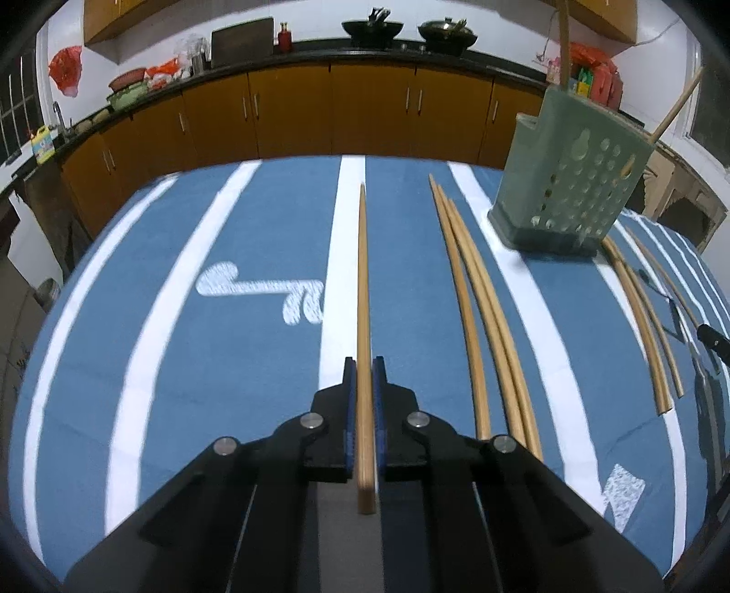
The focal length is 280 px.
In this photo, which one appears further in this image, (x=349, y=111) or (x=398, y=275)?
(x=349, y=111)

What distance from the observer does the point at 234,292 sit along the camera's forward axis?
17.7cm

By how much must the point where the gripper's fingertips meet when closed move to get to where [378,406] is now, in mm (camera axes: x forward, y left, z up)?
(-38, -5, -3)

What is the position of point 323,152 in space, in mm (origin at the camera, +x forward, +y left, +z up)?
(1250, 201, 719)

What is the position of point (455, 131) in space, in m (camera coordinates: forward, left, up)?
(1.148, -0.446, 0.813)

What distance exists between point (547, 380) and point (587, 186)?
157 millimetres

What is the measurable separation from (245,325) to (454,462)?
140mm

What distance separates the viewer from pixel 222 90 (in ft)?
3.02

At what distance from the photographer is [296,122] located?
1.11m

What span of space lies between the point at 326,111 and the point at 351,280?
1.24 meters

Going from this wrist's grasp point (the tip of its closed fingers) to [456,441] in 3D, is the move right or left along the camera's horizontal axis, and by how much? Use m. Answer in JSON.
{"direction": "right", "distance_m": 0.027}

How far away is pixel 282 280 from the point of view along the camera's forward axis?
185 millimetres

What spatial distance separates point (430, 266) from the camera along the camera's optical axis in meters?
0.20

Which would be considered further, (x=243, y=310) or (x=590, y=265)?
(x=590, y=265)

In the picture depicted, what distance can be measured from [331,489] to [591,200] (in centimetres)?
27.7

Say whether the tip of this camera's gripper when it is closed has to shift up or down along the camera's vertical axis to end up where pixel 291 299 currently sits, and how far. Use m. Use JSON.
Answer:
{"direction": "up", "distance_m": 0.033}

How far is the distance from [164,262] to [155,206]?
4.96 inches

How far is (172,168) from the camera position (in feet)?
3.96

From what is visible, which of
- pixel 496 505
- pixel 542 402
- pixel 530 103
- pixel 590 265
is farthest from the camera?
pixel 530 103

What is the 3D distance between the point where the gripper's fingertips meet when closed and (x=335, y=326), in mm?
40

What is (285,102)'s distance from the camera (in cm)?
102.4

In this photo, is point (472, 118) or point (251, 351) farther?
point (472, 118)

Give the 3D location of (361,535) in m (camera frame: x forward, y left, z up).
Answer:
(0.090, 0.001, -0.105)

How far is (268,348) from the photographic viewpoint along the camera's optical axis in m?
0.15

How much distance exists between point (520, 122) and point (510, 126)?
1331 mm

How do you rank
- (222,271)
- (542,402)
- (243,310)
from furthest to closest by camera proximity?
(222,271)
(243,310)
(542,402)

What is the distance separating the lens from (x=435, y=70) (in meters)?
0.91
